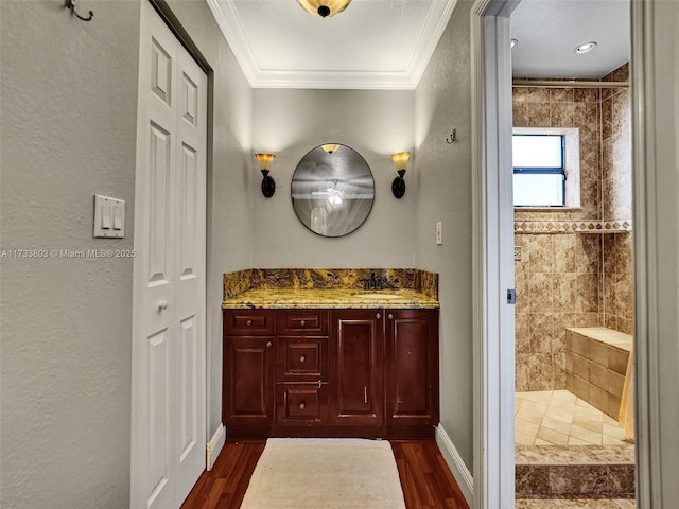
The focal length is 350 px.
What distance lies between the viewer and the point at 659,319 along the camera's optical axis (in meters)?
0.69

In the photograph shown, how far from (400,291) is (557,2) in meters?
2.08

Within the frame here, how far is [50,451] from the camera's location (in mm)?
840

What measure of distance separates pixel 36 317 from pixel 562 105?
365cm

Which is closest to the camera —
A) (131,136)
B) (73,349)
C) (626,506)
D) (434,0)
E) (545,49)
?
(73,349)

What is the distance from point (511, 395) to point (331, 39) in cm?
236

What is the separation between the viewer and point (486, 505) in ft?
4.75

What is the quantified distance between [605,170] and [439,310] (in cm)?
203

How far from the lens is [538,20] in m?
2.23

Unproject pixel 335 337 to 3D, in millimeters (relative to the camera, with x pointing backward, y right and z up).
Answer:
(-2211, -24, -532)

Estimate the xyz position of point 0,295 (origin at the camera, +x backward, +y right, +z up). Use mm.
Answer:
(-716, -700, -84)

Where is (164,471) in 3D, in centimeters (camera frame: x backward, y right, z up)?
(-148, -74, -92)

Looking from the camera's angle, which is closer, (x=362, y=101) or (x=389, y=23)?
(x=389, y=23)

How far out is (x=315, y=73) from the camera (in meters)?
2.76

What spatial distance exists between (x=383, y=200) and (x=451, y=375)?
148 cm

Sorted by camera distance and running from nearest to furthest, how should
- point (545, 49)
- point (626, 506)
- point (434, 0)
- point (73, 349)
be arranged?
point (73, 349) < point (626, 506) < point (434, 0) < point (545, 49)

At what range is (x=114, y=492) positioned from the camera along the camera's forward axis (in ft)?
3.60

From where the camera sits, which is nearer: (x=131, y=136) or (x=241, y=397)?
(x=131, y=136)

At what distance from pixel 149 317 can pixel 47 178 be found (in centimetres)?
68

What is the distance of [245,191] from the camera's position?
2.66 meters

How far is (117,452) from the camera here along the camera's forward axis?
1115 millimetres

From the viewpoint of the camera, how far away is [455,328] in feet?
6.19

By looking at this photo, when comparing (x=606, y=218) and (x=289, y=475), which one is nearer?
(x=289, y=475)
